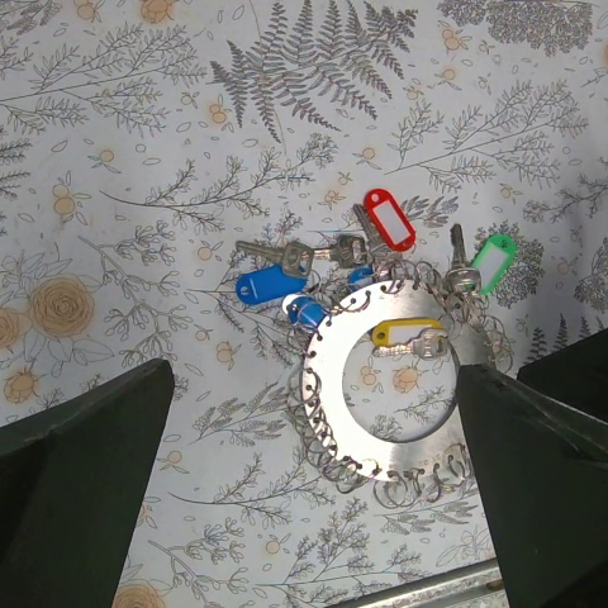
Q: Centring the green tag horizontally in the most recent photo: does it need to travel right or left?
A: left
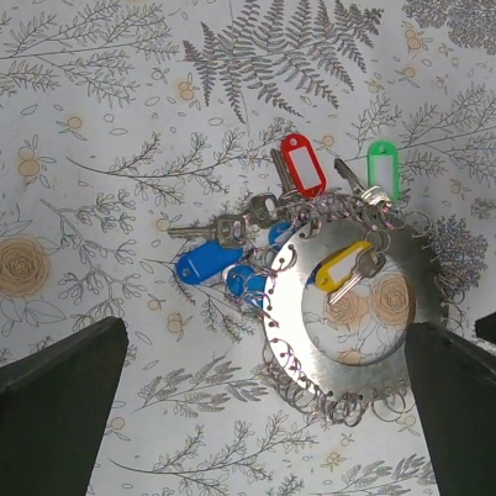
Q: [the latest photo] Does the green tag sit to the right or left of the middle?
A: right
